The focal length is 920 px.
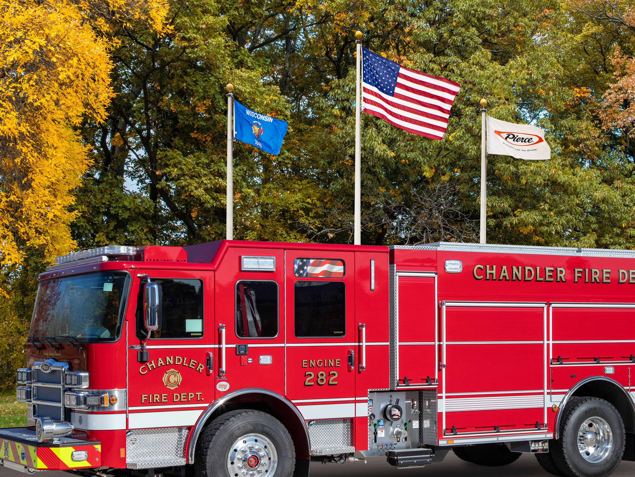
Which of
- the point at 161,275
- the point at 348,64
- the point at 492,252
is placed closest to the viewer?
the point at 161,275

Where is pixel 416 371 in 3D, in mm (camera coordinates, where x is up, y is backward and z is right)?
(-1534, -10685, 1144)

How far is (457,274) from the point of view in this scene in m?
11.0

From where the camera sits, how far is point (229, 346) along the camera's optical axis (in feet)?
31.9

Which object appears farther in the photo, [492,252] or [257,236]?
[257,236]

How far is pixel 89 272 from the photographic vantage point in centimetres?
972

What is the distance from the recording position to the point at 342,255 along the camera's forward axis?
10468mm

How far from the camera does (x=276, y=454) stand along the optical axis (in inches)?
388

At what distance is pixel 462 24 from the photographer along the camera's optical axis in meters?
28.9

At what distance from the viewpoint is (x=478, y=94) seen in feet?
89.1

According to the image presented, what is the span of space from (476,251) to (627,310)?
2487 mm

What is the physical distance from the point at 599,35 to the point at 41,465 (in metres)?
34.6

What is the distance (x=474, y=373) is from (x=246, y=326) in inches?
116

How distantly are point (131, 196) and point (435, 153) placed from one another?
952cm

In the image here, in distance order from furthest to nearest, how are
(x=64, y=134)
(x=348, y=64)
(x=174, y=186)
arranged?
(x=348, y=64) → (x=174, y=186) → (x=64, y=134)

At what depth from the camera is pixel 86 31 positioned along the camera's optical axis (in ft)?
71.3

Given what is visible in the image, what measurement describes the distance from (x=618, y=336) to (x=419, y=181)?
16.9 metres

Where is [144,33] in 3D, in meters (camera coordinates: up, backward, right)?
(6.11, -27.69, -5.14)

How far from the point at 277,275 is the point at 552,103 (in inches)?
915

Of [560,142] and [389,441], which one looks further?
[560,142]

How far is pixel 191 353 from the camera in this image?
9.53 meters

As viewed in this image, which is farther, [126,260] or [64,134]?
[64,134]

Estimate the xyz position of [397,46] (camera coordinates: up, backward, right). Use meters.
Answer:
(6.26, -30.05, 2.62)
